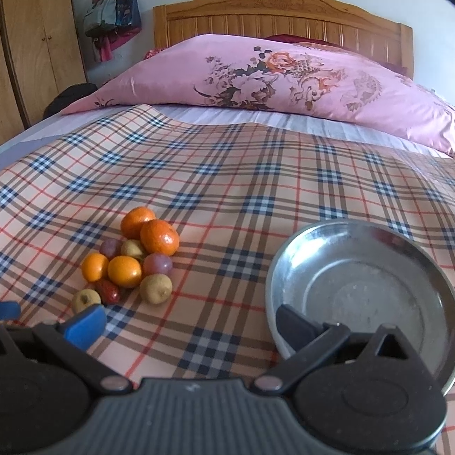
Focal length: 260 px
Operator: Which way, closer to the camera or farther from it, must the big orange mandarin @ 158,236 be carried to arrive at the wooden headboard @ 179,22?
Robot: farther
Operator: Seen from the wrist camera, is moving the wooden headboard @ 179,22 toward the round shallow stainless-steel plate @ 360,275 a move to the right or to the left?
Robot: right
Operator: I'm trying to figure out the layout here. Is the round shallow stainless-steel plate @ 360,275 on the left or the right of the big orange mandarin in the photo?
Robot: right
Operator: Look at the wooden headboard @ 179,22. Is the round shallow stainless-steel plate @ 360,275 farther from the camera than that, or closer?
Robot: closer
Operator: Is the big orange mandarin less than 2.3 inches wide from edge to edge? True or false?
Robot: True
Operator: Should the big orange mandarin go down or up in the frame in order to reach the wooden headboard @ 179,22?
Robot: up
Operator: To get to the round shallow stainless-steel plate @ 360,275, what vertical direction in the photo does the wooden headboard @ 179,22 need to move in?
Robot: down
